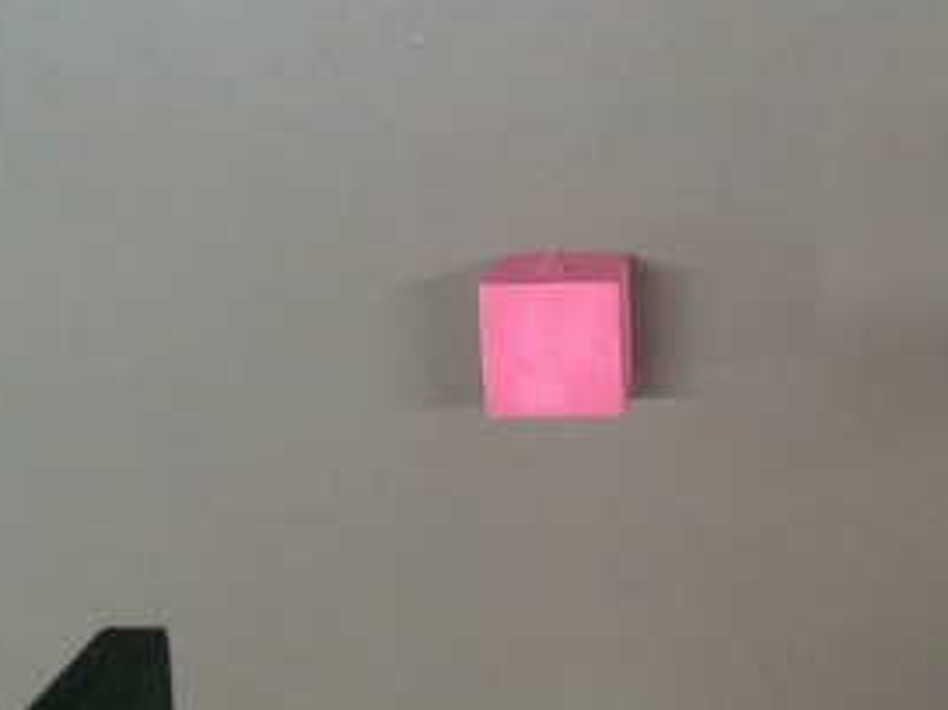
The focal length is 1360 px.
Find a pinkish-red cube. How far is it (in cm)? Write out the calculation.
Location: (550, 309)
Endpoints: (480, 334), (627, 334)
Span in pixels = 627 - 480 = 147 px
Actual span ~ 6.3 cm
Distance = focal length * actual span / span in pixels = 1360 * 6.3 / 147 = 58.3 cm
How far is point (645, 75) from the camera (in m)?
0.618
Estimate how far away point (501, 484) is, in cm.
65.4
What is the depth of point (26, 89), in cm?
63.0
